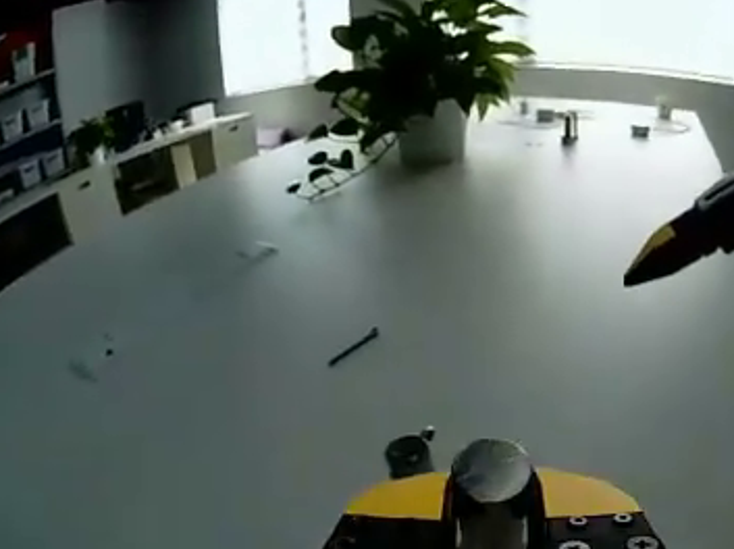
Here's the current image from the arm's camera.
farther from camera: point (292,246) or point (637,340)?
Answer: point (292,246)
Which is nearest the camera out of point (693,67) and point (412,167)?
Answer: point (412,167)
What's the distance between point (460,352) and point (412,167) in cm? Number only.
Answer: 56.9
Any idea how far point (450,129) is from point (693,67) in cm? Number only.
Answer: 183.5
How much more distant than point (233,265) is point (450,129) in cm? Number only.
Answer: 23.5
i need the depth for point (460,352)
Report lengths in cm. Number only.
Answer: 32.5
